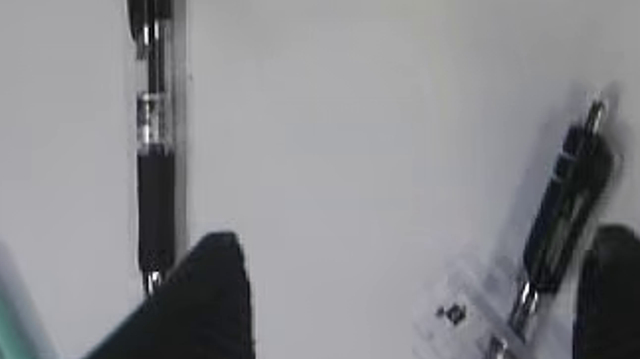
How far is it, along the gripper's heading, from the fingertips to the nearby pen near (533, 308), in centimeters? Looks like 13.4 cm.
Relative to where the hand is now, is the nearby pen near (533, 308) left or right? Right for the nearby pen near (533, 308).
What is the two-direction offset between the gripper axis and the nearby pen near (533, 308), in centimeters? It's 4.1 cm to the right and 11.8 cm down in the gripper's frame.
